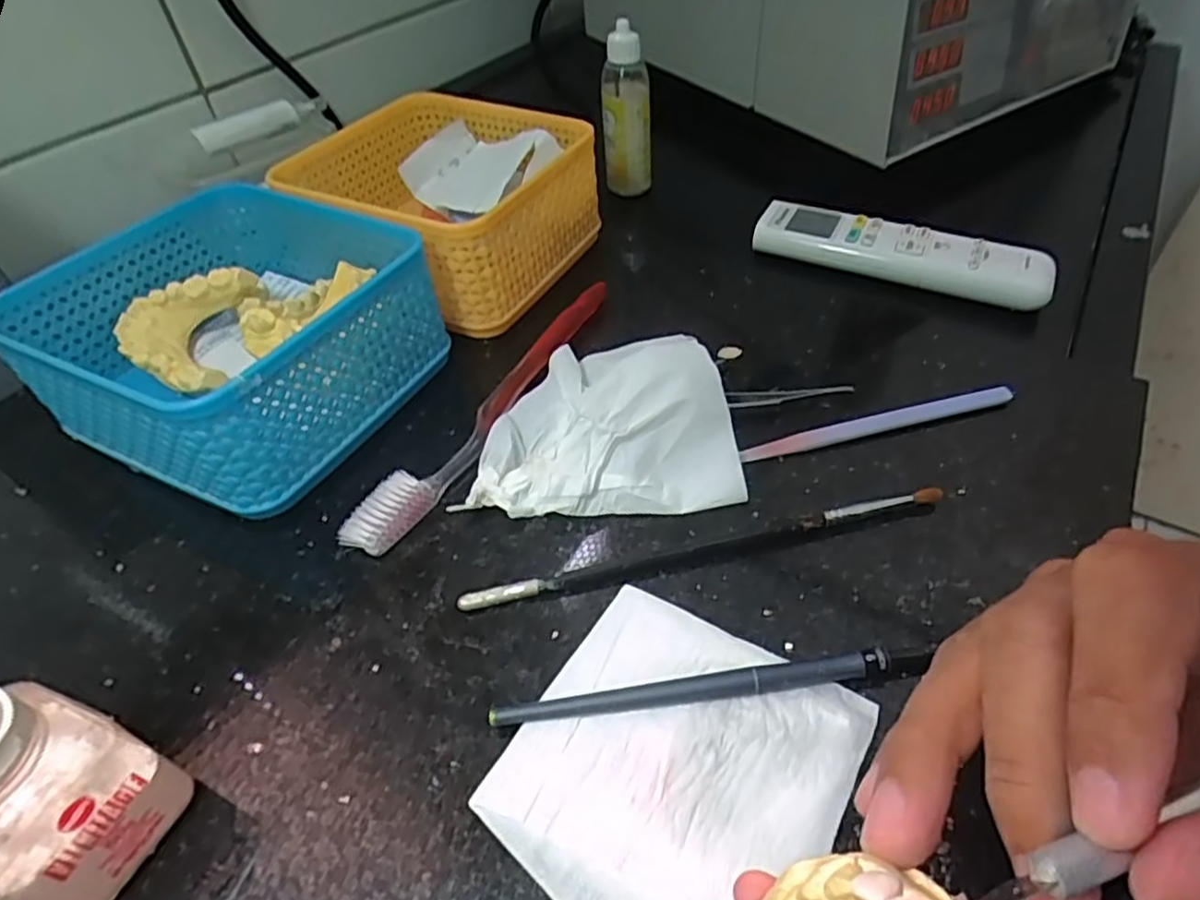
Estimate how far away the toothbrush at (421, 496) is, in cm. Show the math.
Edges: (605, 286), (346, 548)
Real size across the view ≈ 16.9 cm
Size in the image = √((605 − 346)² + (548 − 286)²) = 368 px
Focal length ≈ 690 px
Distance = focal length × real size ÷ size in the image = 690 × 16.9 ÷ 368 = 31.7 cm
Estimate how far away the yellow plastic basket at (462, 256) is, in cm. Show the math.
Edges: (306, 147), (521, 317)
Real size across the view ≈ 15.2 cm
Size in the image = √((521 − 306)² + (317 − 147)²) = 274 px
Distance = focal length × real size ÷ size in the image = 690 × 15.2 ÷ 274 = 38.3 cm
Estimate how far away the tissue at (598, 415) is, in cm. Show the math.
Edges: (447, 507), (744, 474)
Real size across the view ≈ 12.6 cm
Size in the image = √((744 − 447)² + (507 − 474)²) = 299 px
Distance = focal length × real size ÷ size in the image = 690 × 12.6 ÷ 299 = 29.1 cm
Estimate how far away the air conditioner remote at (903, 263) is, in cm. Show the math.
Edges: (756, 222), (1055, 286)
Real size across the view ≈ 19.3 cm
Size in the image = √((1055 − 756)² + (286 − 222)²) = 306 px
Distance = focal length × real size ÷ size in the image = 690 × 19.3 ÷ 306 = 43.5 cm
